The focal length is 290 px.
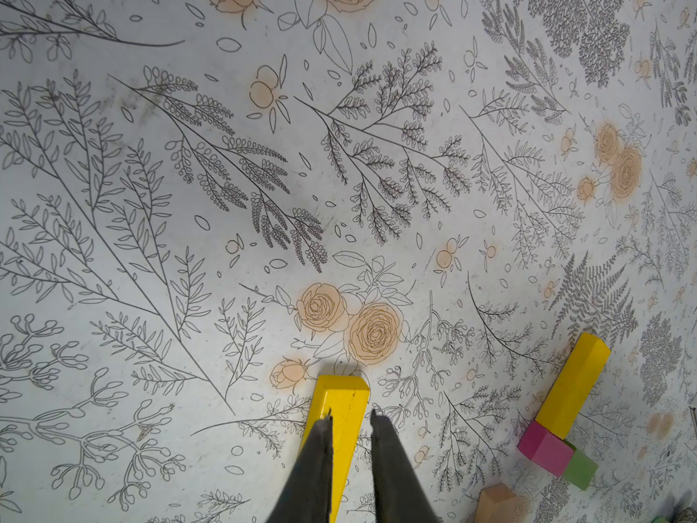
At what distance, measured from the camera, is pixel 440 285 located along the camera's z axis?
0.20 m

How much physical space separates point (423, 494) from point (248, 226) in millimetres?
122

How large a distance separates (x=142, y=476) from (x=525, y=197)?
0.927 ft

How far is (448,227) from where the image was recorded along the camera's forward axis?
7.64 inches

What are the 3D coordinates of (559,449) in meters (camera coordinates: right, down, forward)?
(0.196, 0.164, 0.275)

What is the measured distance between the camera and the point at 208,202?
13.5 cm

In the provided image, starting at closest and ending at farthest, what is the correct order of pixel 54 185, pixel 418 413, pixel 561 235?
pixel 54 185, pixel 418 413, pixel 561 235

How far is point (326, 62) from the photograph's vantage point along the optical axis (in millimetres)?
145

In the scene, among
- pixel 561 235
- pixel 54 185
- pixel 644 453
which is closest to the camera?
pixel 54 185

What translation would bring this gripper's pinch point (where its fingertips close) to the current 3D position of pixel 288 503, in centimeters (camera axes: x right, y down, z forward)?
(-1.2, -0.3, -3.4)

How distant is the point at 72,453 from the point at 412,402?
0.618 feet

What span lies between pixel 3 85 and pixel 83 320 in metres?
0.09

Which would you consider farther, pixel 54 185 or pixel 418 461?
pixel 418 461

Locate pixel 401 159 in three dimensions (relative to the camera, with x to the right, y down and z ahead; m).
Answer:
(0.031, -0.055, 0.171)

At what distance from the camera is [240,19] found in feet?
0.42

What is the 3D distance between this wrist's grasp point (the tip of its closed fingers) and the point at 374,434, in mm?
15

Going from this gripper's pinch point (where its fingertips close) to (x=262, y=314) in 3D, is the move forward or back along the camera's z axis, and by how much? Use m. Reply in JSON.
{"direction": "forward", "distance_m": 0.060}

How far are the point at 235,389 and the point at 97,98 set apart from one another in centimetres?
13.6

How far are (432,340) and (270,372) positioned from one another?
11.1cm

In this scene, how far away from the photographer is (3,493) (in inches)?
4.88

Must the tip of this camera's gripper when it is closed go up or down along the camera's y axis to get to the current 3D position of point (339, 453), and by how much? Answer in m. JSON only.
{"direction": "down", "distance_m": 0.056}

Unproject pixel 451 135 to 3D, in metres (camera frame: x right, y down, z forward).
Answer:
(0.063, -0.072, 0.182)

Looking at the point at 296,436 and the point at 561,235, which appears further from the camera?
the point at 561,235

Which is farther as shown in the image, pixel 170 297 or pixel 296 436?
pixel 296 436

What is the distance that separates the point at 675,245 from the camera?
0.32 meters

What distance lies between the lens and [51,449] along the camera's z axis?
12.8cm

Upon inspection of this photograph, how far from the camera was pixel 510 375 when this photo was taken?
0.818 ft
